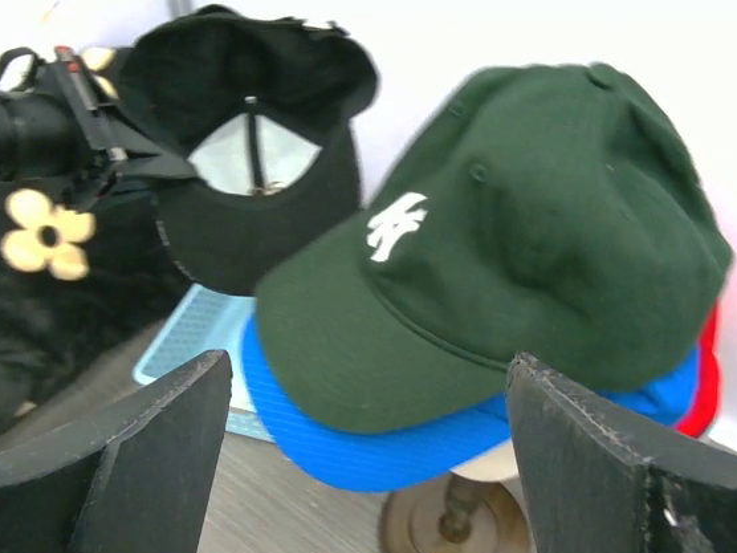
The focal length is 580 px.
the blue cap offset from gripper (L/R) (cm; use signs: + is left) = -0.8
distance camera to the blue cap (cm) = 30.7
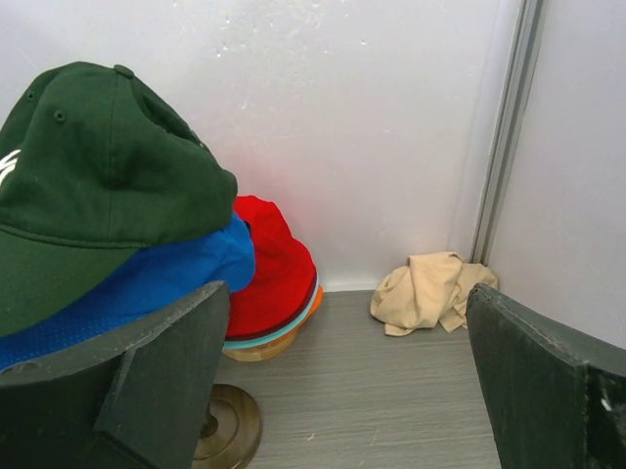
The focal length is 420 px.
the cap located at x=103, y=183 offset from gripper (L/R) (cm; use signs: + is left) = 17.0
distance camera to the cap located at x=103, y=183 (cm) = 29.2
